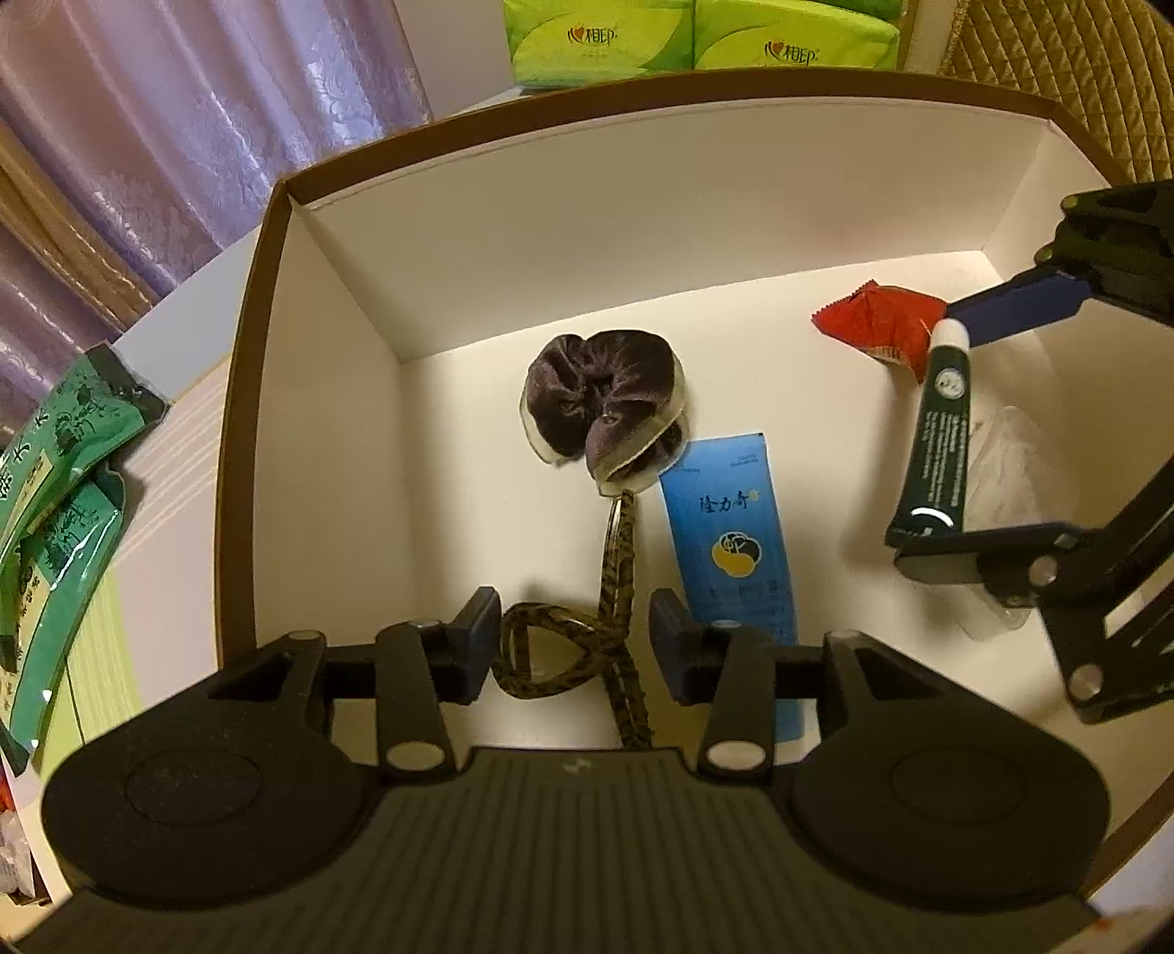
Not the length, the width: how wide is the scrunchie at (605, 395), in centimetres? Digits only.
5.7
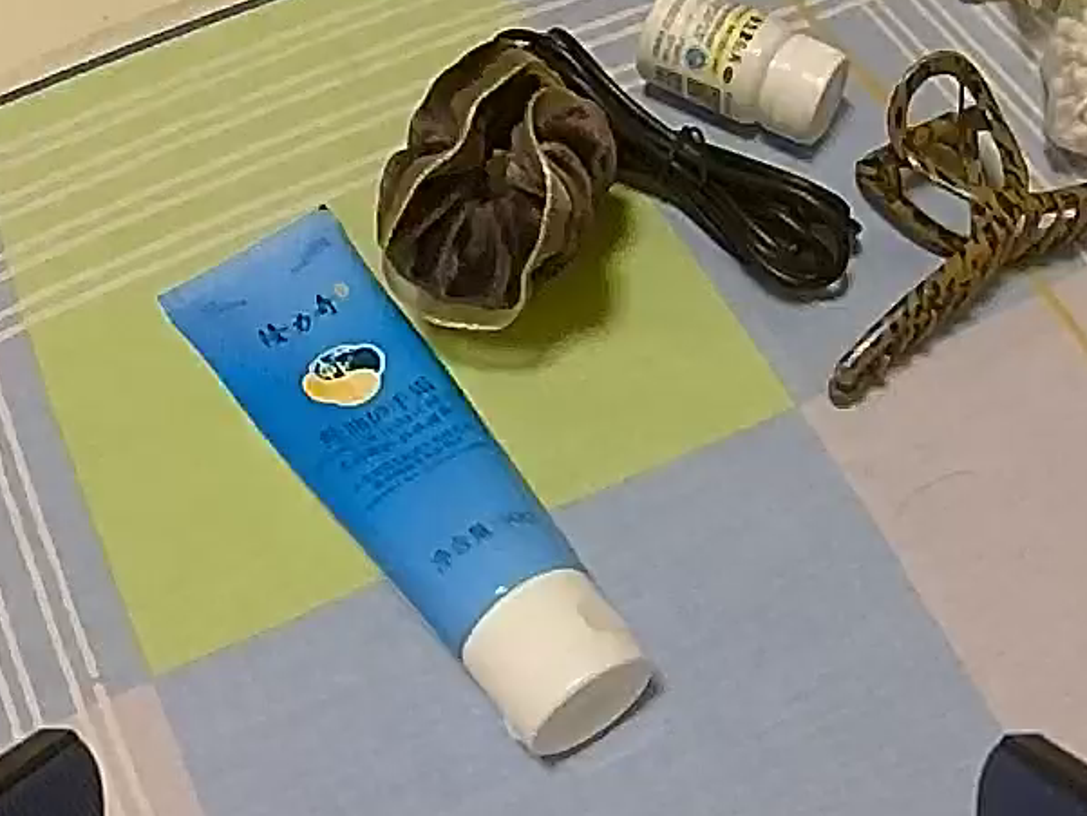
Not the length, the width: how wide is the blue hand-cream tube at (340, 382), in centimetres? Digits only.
3.3
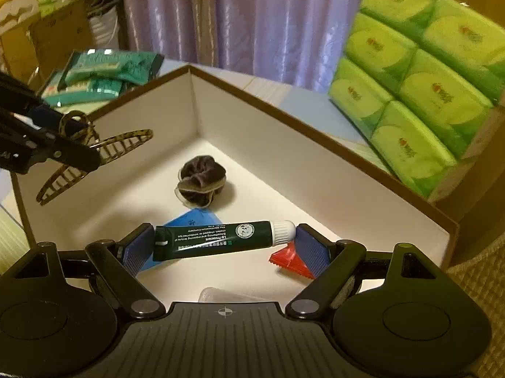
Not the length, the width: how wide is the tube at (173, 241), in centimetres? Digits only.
1.5
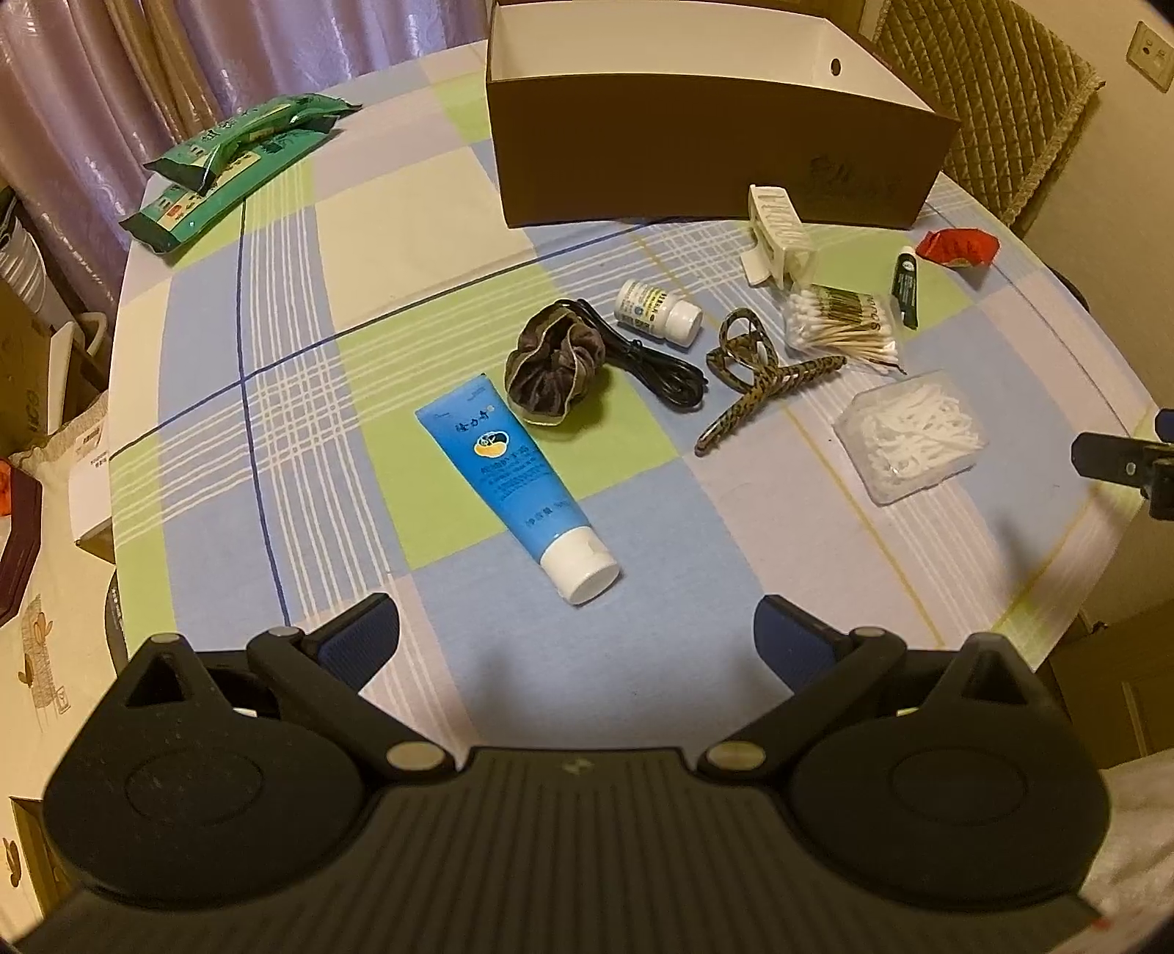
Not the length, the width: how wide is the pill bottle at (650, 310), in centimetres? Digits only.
2.6
